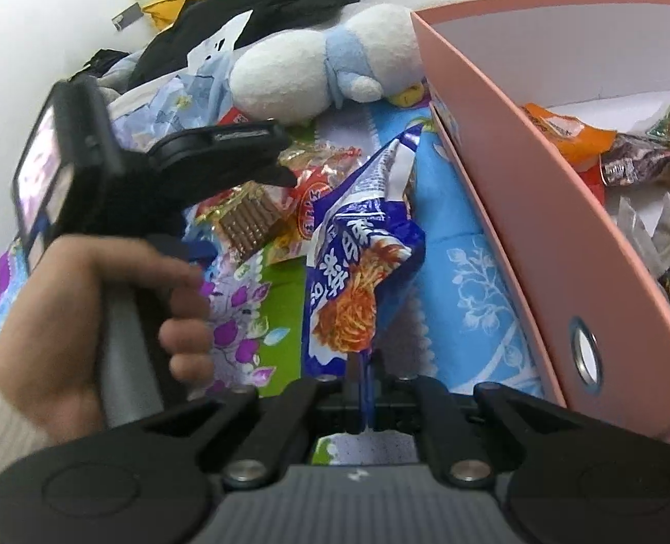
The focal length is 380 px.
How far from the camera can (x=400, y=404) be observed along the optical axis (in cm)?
9.2

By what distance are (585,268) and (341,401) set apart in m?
0.075

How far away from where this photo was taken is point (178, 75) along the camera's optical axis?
0.427 meters

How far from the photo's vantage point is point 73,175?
14.2 centimetres

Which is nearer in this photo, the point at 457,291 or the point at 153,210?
the point at 153,210

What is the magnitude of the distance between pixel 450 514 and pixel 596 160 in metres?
0.266

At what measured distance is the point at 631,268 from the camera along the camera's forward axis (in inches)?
2.42

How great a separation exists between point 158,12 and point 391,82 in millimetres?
1592

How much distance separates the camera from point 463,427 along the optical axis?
0.226 feet

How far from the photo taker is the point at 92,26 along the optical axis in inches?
55.34

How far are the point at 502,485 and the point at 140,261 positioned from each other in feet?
0.567

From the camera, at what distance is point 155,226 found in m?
0.203

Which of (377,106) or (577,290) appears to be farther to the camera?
(377,106)

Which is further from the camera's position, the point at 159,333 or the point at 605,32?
the point at 605,32

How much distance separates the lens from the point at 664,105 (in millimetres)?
246

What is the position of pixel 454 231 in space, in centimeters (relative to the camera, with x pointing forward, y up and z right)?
(24.4, 2.7, 7.9)

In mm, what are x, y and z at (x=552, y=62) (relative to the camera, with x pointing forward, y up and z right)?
(259, 186, 189)

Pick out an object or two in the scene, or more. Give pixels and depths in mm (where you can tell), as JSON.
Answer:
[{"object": "pink box", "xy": [509, 218]}, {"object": "blue noodle-snack bag", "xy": [359, 260], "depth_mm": 150}]
